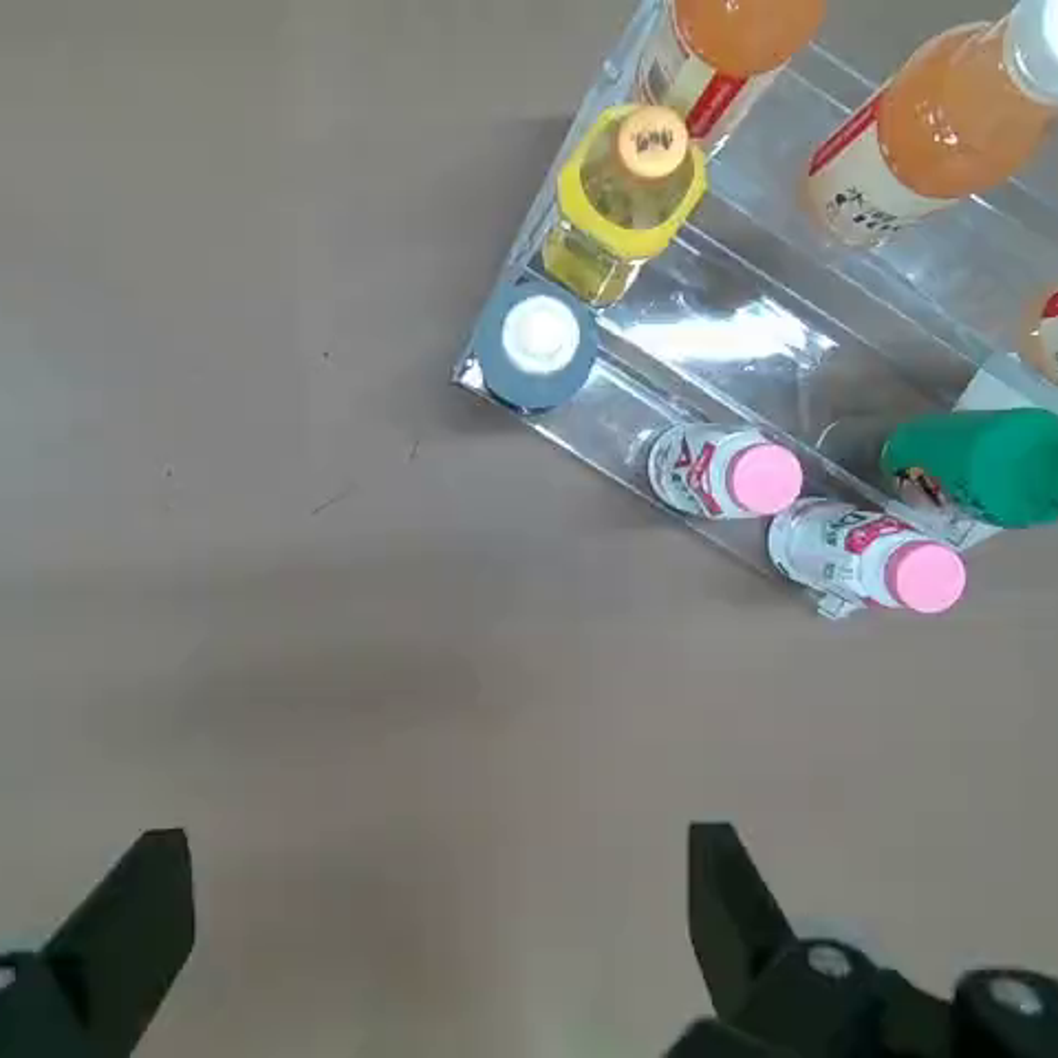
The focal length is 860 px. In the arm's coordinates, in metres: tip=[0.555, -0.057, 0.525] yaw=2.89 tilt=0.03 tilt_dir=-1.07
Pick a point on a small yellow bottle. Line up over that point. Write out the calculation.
Small yellow bottle: at (631, 181)
Where the gripper would land: (497, 538)
Gap right in the picture ≈ 0.062 m
Gap up in the picture ≈ 0.179 m
Picture right, in the arm's axes = (cos(yaw), sin(yaw)) = (cos(2.89), sin(2.89)) = (-0.969, 0.249)
Picture up, in the arm's axes = (-sin(yaw), cos(yaw)) = (-0.249, -0.969)
Move = gap right · picture right + gap up · picture up = 0.062 · (-0.969, 0.249) + 0.179 · (-0.249, -0.969) = (-0.105, -0.158) m
Target = tip + move = (0.555, -0.057) + (-0.105, -0.158) = (0.450, -0.215) m
Distance to move = √((-0.105)² + (-0.158)²) = 0.190 m
Already lined up (within 0.02 m)? 0.190 ≥ 0.02, so no
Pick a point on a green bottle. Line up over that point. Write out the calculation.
Green bottle: at (1017, 468)
Where the gripper would land: (497, 538)
Gap right in the picture ≈ 0.271 m
Gap up in the picture ≈ 0.058 m
Picture right, in the arm's axes = (cos(yaw), sin(yaw)) = (cos(2.89), sin(2.89)) = (-0.969, 0.249)
Picture up, in the arm's axes = (-sin(yaw), cos(yaw)) = (-0.249, -0.969)
Move = gap right · picture right + gap up · picture up = 0.271 · (-0.969, 0.249) + 0.058 · (-0.249, -0.969) = (-0.277, 0.011) m
Target = tip + move = (0.555, -0.057) + (-0.277, 0.011) = (0.278, -0.046) m
Distance to move = √((-0.277)² + 0.011²) = 0.277 m
Already lined up (within 0.02 m)? 0.277 ≥ 0.02, so no
